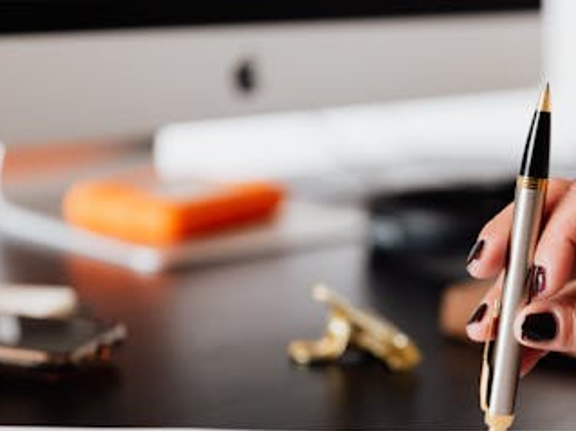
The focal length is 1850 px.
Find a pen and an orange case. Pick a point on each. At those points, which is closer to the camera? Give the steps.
Pen: at (517, 282), depth ≈ 71.1 cm
Orange case: at (167, 208), depth ≈ 101.1 cm
Depths: 71.1 < 101.1
Answer: pen
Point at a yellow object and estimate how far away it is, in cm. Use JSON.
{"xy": [354, 336], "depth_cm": 83.9}
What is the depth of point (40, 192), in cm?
110.7
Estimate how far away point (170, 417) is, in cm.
76.3
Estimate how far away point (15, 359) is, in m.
0.79
